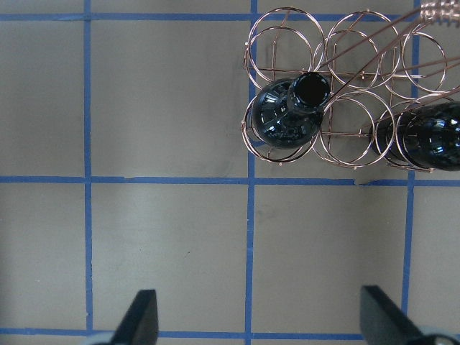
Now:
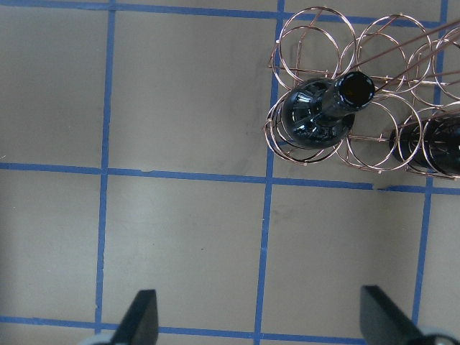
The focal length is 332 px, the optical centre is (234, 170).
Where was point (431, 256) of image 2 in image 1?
[417, 248]
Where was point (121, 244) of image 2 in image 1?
[108, 251]
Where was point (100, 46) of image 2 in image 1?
[77, 56]
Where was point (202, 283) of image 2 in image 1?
[190, 286]
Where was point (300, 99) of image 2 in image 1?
[268, 100]
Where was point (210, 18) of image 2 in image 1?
[185, 23]
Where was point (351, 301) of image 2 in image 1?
[339, 297]
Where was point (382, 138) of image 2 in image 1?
[361, 133]
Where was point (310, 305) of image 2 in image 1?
[298, 303]
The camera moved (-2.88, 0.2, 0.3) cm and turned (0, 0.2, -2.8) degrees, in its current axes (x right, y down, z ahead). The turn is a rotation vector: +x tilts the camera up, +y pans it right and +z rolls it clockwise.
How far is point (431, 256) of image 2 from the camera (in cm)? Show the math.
In image 1: (417, 248)
Lens distortion: small
With the camera's turn undone = (417, 248) rotated by (0, -0.2, 2.8) degrees = (411, 257)
Parallax in x = 411 - 431 = -20 px
Pixels from centre = 411 - 234 = 177 px
Depth = (focal length × move right - pixels from centre × move ahead) / parallax = (332 × (-2.88) - 177 × 0.3) / (-20) = (-956.16 - 53.1) / (-20) = -1009.26 / (-20) = 50.5 cm
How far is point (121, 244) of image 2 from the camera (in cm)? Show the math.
In image 1: (108, 251)
Lens distortion: small
With the camera's turn undone = (108, 251) rotated by (0, -0.2, 2.8) degrees = (103, 245)
Parallax in x = 103 - 121 = -18 px
Pixels from centre = 103 - 234 = -131 px
Depth = (focal length × move right - pixels from centre × move ahead) / parallax = (332 × (-2.88) - (-131) × 0.3) / (-18) = (-956.16 - (-39.3)) / (-18) = -916.86 / (-18) = 50.9 cm
